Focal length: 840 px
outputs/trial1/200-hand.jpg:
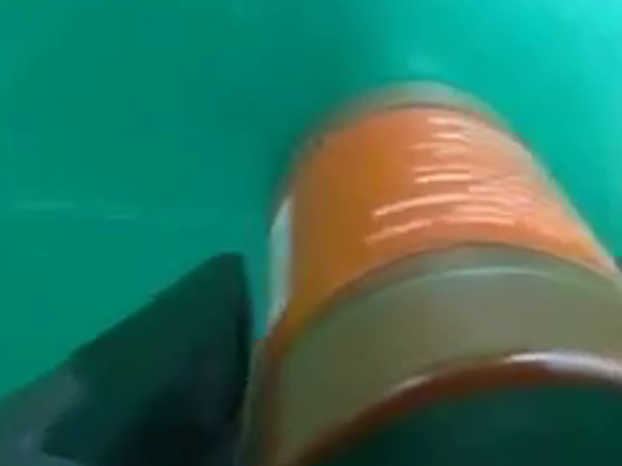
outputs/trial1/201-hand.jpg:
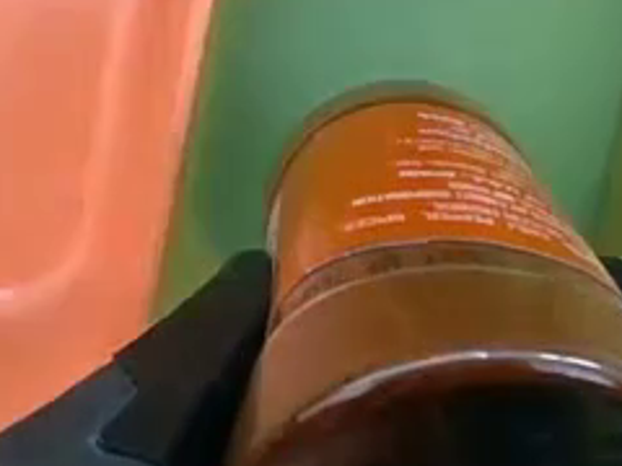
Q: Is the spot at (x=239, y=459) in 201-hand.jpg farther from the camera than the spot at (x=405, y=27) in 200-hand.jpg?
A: no
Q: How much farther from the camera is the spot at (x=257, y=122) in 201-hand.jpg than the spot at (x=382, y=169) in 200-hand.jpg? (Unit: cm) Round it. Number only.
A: 10
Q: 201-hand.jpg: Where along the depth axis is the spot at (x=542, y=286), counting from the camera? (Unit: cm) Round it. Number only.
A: 7
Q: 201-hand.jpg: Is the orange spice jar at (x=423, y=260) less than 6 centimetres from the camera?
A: no
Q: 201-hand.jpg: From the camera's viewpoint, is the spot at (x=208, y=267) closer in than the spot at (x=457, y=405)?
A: no
